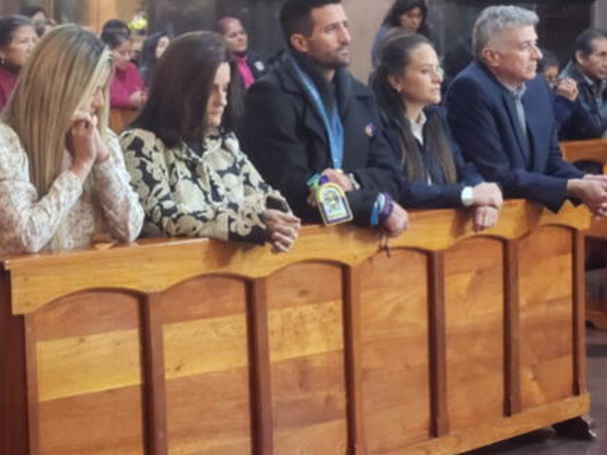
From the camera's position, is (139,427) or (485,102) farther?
(485,102)

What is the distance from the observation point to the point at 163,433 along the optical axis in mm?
3958

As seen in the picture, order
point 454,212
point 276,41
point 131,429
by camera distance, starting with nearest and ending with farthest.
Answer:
point 131,429
point 454,212
point 276,41

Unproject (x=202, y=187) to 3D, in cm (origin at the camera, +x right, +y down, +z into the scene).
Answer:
(-29, -11, 427)

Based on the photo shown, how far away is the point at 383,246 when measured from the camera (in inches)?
179

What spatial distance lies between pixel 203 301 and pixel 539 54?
187 cm

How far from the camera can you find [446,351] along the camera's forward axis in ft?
15.6

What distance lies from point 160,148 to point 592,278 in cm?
435

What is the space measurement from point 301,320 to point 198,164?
21.1 inches

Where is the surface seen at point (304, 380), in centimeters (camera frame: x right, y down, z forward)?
(0, 44, 435)

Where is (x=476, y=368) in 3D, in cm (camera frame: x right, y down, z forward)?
(56, 46, 488)

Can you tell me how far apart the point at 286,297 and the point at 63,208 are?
75 centimetres

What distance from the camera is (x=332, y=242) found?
14.4ft

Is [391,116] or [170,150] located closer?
[170,150]

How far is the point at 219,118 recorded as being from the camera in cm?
427

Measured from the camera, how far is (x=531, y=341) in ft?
16.7

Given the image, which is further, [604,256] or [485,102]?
[604,256]

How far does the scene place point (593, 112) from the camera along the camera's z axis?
7.22m

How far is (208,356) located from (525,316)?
1397 millimetres

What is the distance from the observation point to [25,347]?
3652mm

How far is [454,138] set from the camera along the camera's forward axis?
210 inches

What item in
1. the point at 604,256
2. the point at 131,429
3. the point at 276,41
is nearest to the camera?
the point at 131,429

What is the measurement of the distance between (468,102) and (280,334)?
4.59ft
